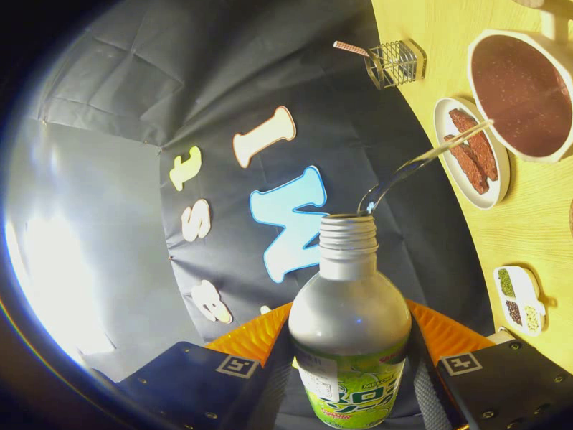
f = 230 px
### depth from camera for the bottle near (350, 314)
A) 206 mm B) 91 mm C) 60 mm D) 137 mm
B)

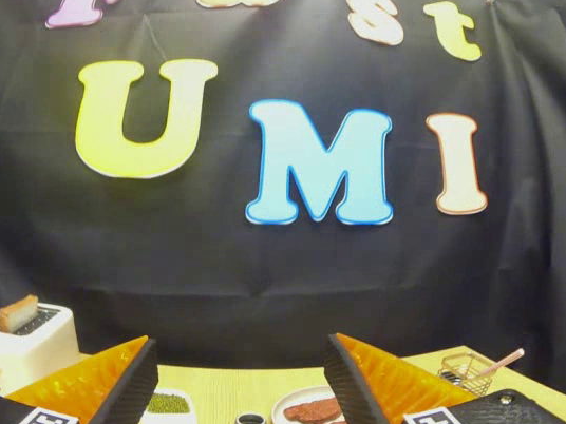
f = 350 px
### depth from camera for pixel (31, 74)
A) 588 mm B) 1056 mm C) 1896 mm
A)

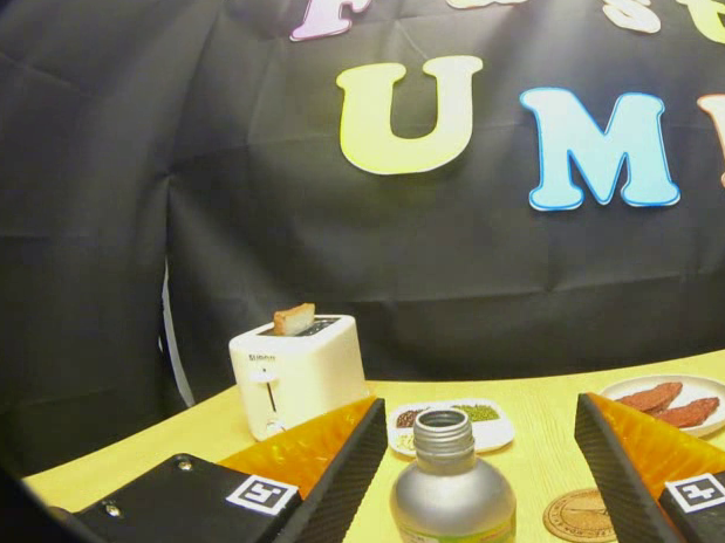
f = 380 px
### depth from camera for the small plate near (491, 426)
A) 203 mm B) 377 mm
B)

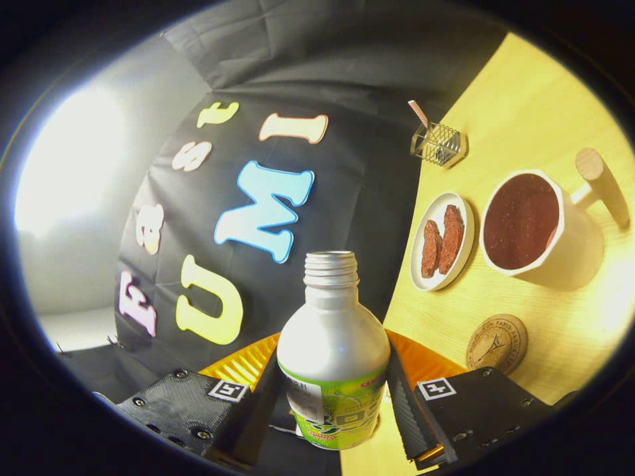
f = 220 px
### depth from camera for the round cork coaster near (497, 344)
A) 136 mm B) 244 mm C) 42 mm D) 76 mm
A)

